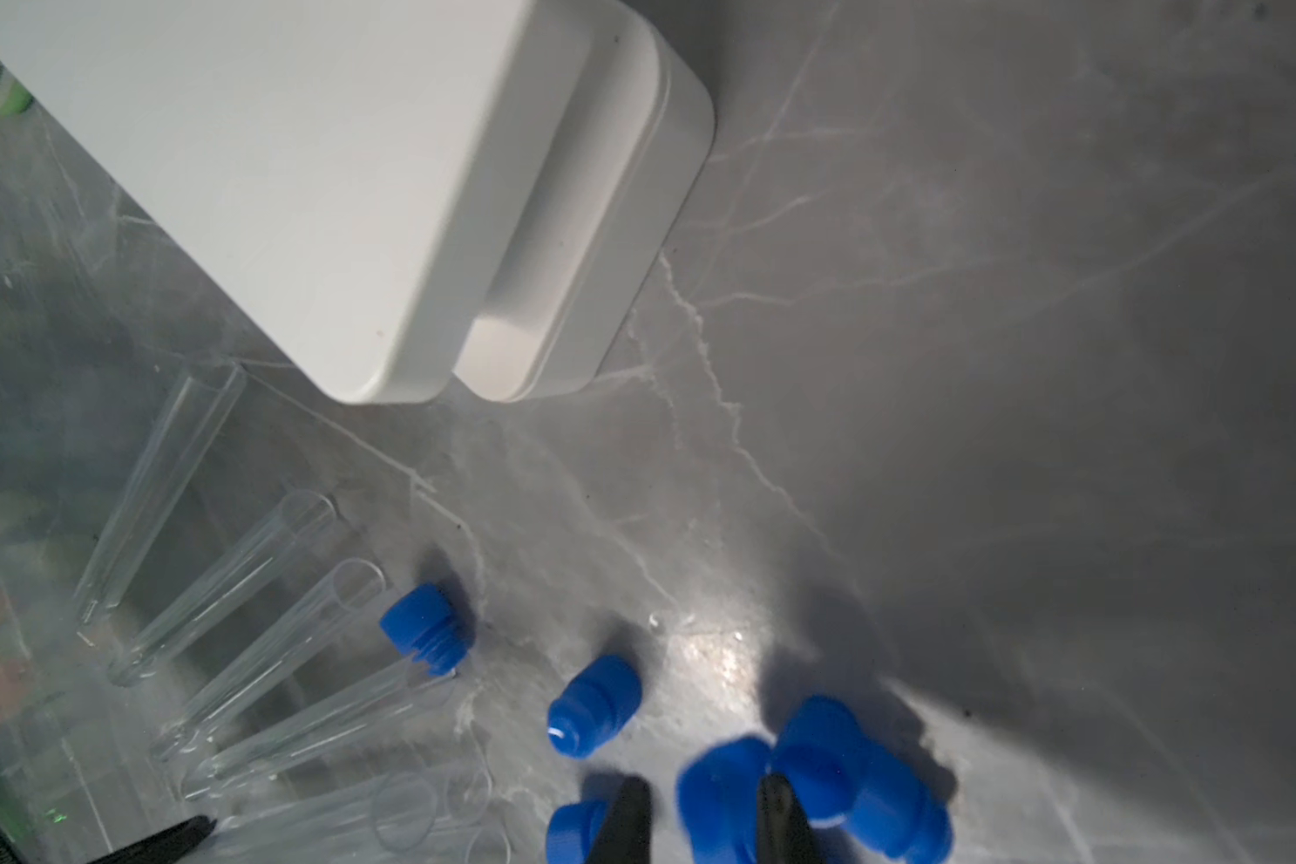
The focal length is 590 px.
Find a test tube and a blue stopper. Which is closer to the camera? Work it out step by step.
Test tube: at (301, 515), depth: about 18.1 cm
Blue stopper: at (598, 704), depth: about 12.7 cm
Compare the depths: 12.7 < 18.1
Closer: blue stopper
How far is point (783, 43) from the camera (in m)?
0.103
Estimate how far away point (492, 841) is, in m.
0.167
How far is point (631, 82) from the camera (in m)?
0.088
